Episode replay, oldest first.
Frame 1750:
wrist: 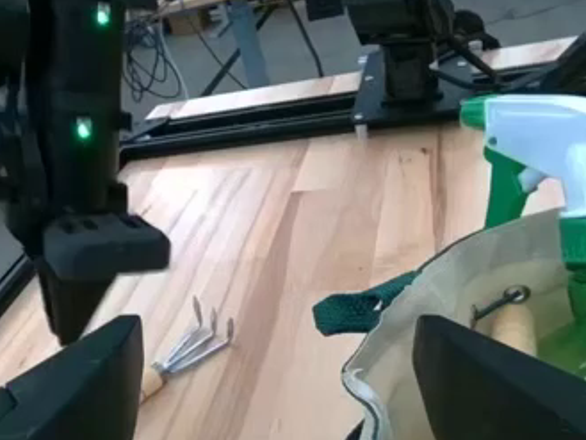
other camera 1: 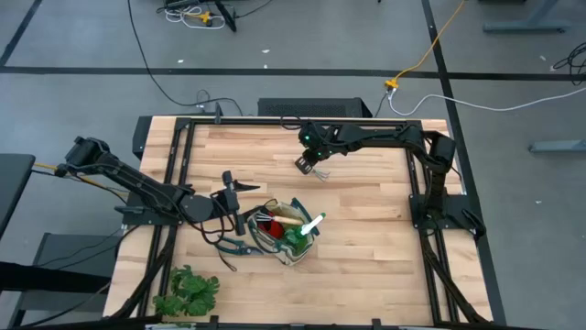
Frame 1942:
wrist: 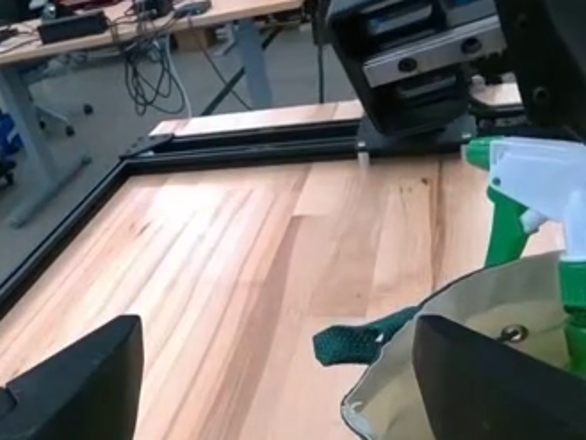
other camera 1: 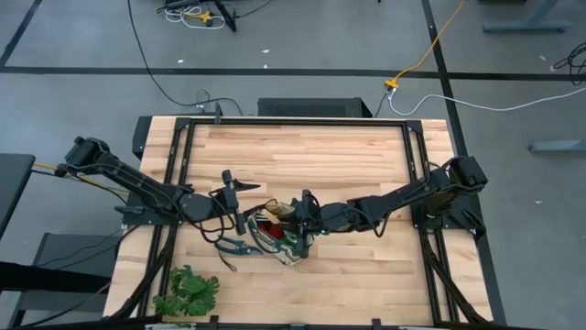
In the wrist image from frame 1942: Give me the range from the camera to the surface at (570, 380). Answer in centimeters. 8.0
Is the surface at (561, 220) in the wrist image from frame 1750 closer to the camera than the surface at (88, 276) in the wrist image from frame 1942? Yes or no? Yes.
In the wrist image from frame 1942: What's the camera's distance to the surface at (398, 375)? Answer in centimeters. 21.0
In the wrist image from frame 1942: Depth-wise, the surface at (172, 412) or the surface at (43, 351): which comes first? surface at (172, 412)
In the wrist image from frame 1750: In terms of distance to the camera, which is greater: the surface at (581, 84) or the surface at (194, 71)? surface at (194, 71)
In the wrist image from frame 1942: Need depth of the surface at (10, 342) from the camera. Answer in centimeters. 47.5
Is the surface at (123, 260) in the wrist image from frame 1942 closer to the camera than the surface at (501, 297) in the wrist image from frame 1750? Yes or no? No.
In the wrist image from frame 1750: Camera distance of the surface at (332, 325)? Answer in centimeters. 22.1
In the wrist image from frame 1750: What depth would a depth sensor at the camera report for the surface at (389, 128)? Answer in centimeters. 63.6
